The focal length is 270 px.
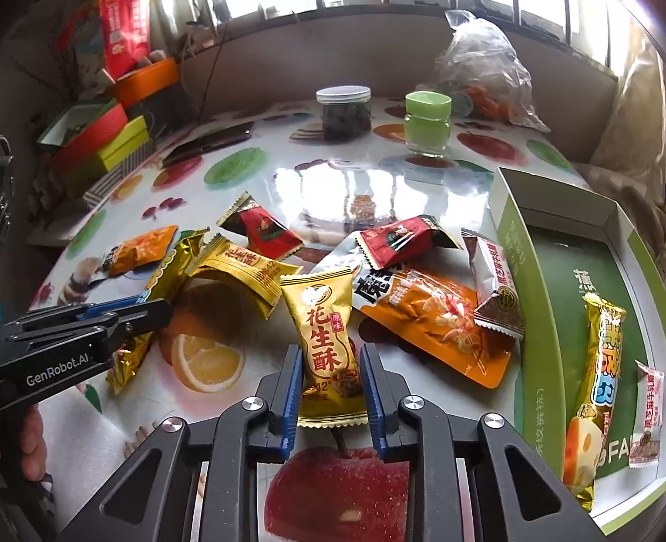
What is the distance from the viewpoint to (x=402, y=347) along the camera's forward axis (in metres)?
0.130

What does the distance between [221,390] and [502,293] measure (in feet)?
0.514

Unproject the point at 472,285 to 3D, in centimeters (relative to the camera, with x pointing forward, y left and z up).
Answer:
(14.7, -8.5, -0.8)

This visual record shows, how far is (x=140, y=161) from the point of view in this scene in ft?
1.452

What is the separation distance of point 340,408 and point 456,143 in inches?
12.78

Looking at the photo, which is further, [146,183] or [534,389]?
[146,183]

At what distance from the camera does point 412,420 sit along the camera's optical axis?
0.230 feet

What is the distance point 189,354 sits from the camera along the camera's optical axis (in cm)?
14.0

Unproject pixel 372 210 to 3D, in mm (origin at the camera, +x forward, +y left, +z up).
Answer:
(205, -31, 47)

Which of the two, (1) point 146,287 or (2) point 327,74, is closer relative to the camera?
(1) point 146,287

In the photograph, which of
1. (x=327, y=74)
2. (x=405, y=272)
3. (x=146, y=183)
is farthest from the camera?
(x=327, y=74)

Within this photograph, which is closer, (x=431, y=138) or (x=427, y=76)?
(x=431, y=138)

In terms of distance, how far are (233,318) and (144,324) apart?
2.22 inches

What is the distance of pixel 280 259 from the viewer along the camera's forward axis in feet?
0.588

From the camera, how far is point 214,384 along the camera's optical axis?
0.127 metres

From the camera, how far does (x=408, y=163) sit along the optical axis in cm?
25.3

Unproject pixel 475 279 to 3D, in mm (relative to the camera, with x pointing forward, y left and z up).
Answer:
(143, -85, -4)

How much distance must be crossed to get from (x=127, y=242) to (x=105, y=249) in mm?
65

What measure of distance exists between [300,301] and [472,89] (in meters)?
0.449

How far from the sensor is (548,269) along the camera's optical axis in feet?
0.472

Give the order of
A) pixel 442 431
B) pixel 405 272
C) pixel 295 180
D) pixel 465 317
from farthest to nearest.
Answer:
pixel 295 180, pixel 405 272, pixel 465 317, pixel 442 431

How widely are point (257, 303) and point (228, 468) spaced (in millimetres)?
100

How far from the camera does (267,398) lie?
80 mm
